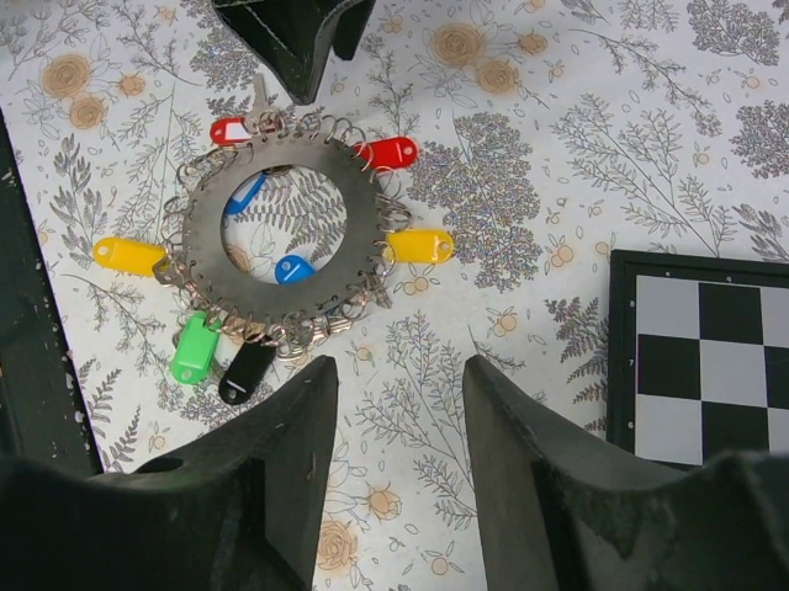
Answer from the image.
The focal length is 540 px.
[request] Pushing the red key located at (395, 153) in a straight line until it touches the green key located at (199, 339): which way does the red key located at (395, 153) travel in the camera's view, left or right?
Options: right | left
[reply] left
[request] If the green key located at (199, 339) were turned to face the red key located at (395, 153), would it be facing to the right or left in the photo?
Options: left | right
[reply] right
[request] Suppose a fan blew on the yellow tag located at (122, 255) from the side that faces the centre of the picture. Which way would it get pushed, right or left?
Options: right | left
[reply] left
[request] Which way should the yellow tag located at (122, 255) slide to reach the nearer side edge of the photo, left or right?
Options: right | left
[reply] left
